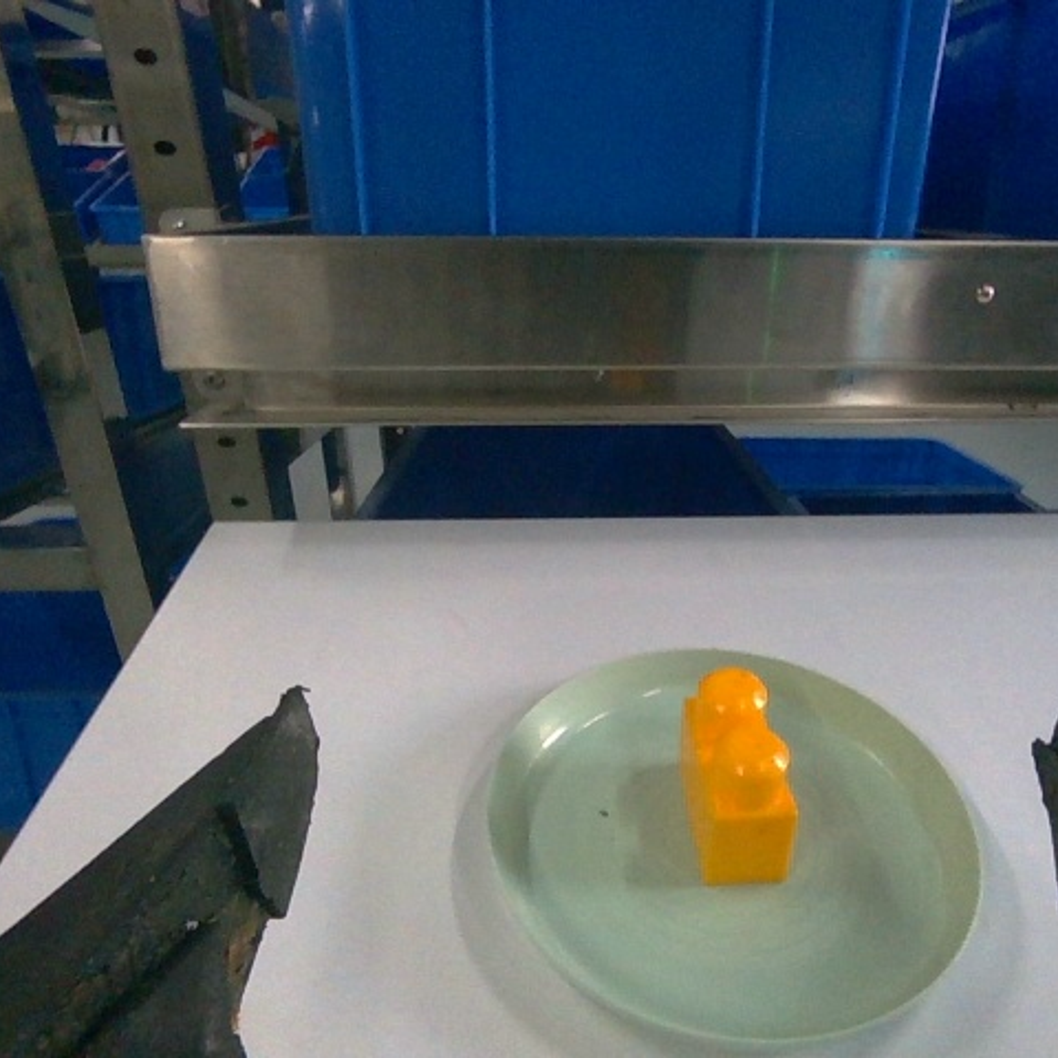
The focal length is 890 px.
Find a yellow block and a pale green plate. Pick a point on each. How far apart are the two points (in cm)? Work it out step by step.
Yellow block: pixel (737, 776), depth ≈ 29.9 cm
Pale green plate: pixel (576, 871), depth ≈ 32.3 cm
Difference across the image ≈ 6.8 cm
Depth difference = 32.3 - 29.9 = 2.4 cm
Distance = √(difference across the image² + depth difference²) = √(6.8² + 2.4²) = 7.2 cm
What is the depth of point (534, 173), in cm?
43.7
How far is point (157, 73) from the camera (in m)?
0.51
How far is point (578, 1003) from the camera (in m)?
0.28
